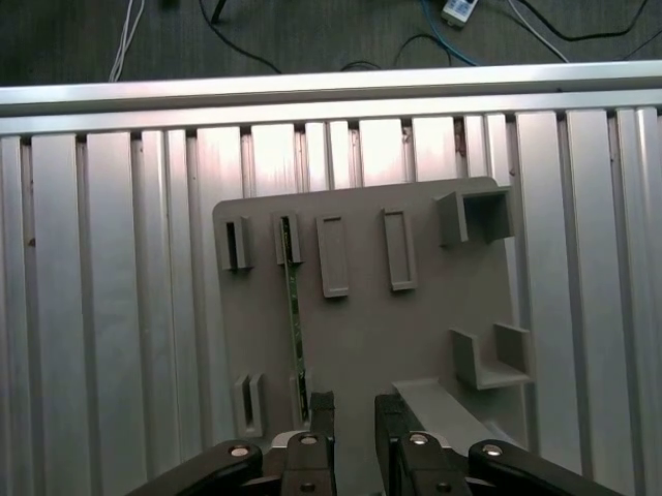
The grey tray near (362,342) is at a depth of 29cm.
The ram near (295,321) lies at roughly 28cm from the camera.
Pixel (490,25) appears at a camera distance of 118cm.
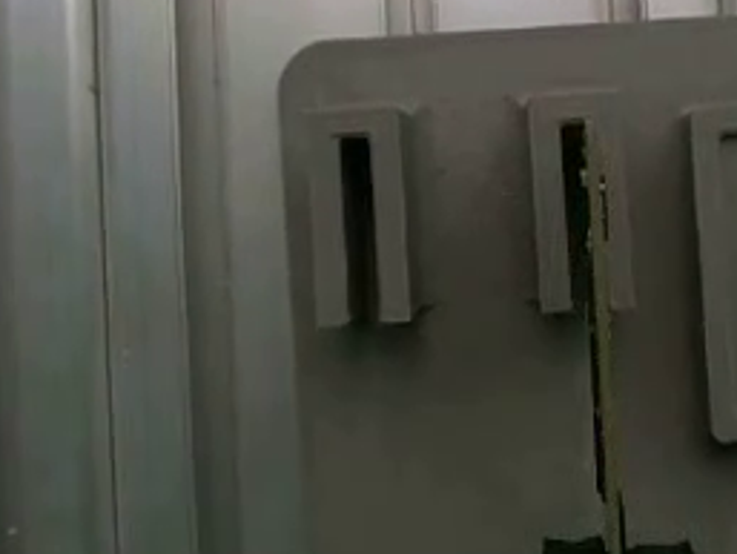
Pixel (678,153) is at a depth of 20cm.
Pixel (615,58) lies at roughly 20cm from the camera.
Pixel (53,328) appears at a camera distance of 23cm.
